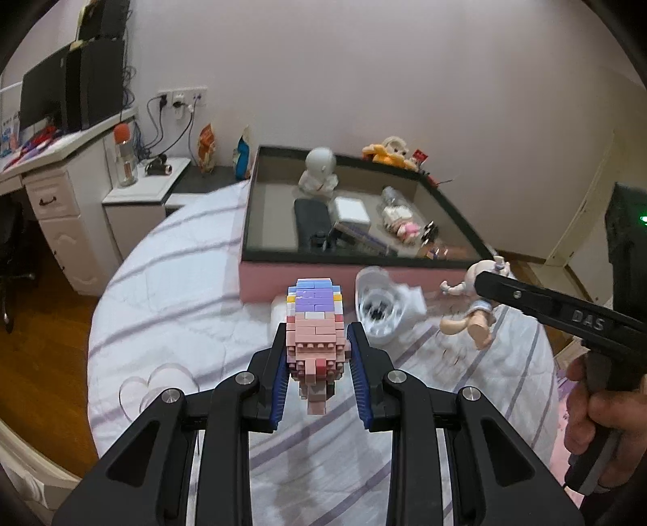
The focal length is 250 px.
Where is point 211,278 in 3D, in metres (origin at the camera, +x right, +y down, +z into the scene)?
(-0.098, 0.012, 0.216)

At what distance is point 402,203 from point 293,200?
6.52 inches

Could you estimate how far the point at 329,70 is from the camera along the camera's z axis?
2.705 feet

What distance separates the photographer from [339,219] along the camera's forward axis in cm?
28.9

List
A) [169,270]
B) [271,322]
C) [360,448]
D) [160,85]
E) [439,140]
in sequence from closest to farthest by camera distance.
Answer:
[360,448] → [271,322] → [169,270] → [160,85] → [439,140]

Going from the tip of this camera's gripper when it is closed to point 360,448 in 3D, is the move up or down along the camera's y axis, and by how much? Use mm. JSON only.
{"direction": "down", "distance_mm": 90}

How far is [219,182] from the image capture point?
950 millimetres

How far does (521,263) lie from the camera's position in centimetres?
193.2

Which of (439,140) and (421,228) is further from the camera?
(439,140)

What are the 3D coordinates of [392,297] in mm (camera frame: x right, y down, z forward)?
(60, 25, 192)

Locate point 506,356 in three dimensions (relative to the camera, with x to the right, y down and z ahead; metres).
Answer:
(0.215, 0.103, 0.210)

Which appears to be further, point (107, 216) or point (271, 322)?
point (107, 216)

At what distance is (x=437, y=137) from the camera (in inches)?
42.55

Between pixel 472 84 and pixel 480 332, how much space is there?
4.621ft

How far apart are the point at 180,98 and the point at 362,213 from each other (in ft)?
3.452

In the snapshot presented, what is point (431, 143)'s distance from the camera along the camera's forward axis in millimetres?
1106

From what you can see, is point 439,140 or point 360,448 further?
point 439,140

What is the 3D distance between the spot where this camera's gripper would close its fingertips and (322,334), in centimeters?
3.2

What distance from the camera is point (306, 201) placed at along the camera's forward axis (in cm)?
31.6

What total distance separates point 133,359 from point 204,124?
43.99 inches

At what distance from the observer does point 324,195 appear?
1.140 ft

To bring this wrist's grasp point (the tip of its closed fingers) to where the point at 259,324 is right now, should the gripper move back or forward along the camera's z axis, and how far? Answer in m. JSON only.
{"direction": "forward", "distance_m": 0.064}

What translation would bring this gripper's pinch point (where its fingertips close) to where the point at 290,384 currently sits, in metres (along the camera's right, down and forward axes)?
(-0.019, 0.050, 0.033)

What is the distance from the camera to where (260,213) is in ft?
0.982

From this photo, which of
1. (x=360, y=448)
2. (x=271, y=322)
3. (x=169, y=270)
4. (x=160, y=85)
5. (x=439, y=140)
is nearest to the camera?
(x=360, y=448)

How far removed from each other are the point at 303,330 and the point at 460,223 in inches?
11.88

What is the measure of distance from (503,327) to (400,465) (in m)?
0.293
